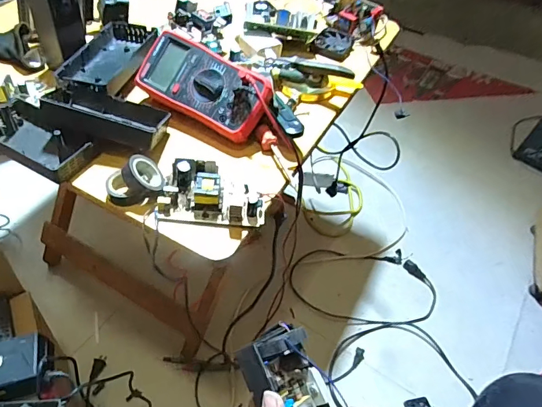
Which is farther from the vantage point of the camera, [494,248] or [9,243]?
[494,248]

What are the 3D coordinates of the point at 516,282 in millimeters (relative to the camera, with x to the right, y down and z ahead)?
(615, 207, 1161)

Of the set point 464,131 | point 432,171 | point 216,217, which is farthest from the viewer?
point 464,131

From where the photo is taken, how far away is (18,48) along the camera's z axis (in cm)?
58.4

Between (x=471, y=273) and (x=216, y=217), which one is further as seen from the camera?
(x=471, y=273)

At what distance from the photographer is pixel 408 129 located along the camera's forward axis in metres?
1.548

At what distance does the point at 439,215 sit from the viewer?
1.291 metres

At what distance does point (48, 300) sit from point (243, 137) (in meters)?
0.727

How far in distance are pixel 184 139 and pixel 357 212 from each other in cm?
79.9

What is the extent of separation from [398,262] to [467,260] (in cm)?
17.8

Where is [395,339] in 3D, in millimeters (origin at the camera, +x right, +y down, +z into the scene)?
(284, 320, 1007)

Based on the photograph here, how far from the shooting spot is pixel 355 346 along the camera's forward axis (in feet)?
3.182

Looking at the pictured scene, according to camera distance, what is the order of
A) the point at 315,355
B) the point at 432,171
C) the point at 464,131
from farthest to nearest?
the point at 464,131
the point at 432,171
the point at 315,355

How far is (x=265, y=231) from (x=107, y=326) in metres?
0.454

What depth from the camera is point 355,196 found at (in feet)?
4.243

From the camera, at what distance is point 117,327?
2.967ft

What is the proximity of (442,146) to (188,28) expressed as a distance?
3.723 ft

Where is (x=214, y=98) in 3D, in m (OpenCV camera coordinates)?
(-0.076, -0.136, 0.534)

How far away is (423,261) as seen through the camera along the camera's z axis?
1150mm

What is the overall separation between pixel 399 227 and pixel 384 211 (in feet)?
0.241

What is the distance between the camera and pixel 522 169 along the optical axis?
1468mm

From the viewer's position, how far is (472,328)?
3.449ft

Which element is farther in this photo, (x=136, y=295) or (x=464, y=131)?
(x=464, y=131)
